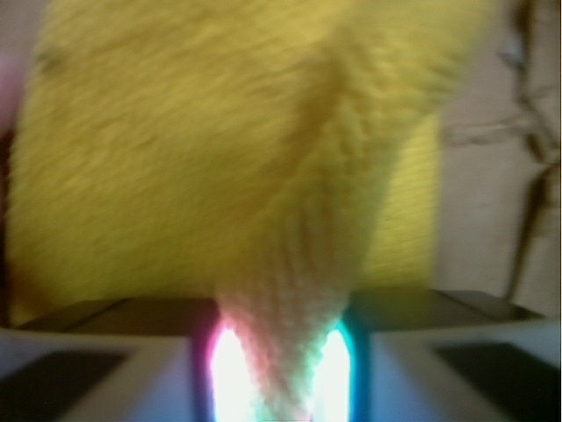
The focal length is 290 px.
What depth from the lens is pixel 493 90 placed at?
83mm

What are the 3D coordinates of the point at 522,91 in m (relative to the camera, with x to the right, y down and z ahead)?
(0.080, -0.038, 0.081)

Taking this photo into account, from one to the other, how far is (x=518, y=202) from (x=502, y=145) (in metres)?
0.02

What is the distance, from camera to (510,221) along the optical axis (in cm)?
8.8

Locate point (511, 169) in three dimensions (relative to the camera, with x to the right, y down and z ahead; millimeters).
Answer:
(77, -15, 86)

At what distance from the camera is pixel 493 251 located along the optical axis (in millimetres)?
89

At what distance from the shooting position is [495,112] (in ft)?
0.27

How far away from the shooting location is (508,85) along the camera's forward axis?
0.08m

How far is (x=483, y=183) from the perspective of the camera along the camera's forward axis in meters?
0.09

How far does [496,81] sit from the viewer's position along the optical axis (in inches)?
3.24

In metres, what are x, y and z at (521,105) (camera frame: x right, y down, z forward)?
(0.079, -0.034, 0.082)

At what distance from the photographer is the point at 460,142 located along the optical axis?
0.274 ft

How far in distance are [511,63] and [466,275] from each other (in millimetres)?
68

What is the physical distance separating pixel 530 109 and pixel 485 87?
17mm

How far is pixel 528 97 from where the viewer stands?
8.1 cm
